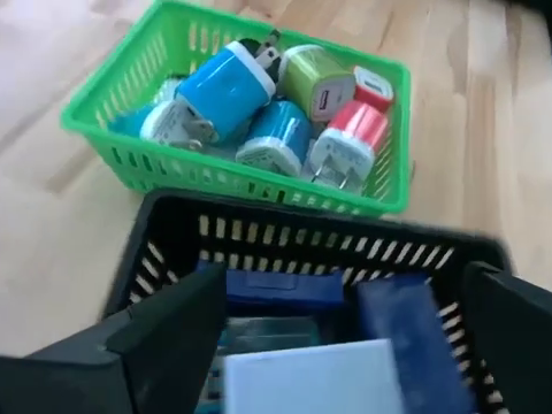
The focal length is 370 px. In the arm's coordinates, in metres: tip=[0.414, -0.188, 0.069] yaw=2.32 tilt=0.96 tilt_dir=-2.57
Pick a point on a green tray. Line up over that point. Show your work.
Green tray: at (179, 33)
Spot straight below the gripper: (309, 323)
Error right in the image ≈ -0.080 m
Error up in the image ≈ 0.161 m
Image right, in the arm's axes = (cos(yaw), sin(yaw)) = (cos(2.32), sin(2.32)) = (-0.681, 0.732)
Image up, in the arm's axes = (-sin(yaw), cos(yaw)) = (-0.732, -0.681)
Move = error right × image right + error up × image up = -0.080 × (-0.681, 0.732) + 0.161 × (-0.732, -0.681) = (-0.063, -0.168) m
Goal = tip + move = (0.414, -0.188) + (-0.063, -0.168) = (0.351, -0.356) m
Distance to move = √((-0.063)² + (-0.168)²) = 0.179 m
Lined up before moving (within 0.02 m)? 0.179 ≥ 0.02, so no
